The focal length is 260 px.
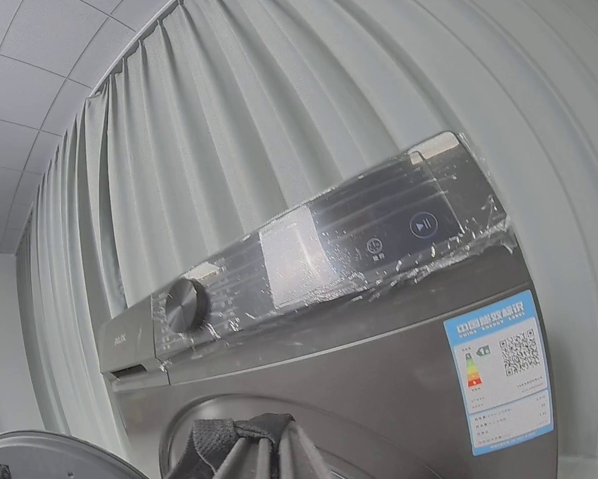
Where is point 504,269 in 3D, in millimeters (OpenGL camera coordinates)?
(140, -15, -152)

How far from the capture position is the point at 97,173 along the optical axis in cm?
131.4

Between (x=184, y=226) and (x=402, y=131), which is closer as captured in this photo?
(x=402, y=131)

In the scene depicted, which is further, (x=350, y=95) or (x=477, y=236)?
(x=350, y=95)

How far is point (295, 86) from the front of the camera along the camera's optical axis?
3.036ft

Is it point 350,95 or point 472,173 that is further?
point 350,95

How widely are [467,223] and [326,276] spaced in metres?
0.106

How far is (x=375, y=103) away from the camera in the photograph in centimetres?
80.5

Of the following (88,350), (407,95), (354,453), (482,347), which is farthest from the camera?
(88,350)

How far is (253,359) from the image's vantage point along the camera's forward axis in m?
0.220

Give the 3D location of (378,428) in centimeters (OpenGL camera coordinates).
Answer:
(6.8, -14.7, -17.0)

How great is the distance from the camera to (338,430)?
0.186m

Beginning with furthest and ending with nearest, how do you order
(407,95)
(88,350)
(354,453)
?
(88,350) > (407,95) > (354,453)

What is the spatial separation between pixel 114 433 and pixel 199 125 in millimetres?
1565

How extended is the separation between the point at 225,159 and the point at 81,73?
1.824 m

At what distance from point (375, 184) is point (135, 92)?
1840 millimetres

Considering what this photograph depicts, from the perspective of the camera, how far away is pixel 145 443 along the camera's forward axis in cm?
29.2

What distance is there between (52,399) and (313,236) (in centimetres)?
278.8

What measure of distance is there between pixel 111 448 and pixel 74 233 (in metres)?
1.281

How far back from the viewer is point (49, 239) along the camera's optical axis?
1.527 metres

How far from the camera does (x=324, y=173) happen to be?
0.833 metres

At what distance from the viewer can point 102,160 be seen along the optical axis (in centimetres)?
135.2

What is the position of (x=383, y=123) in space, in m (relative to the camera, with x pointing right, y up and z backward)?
(0.274, 0.374, -0.805)
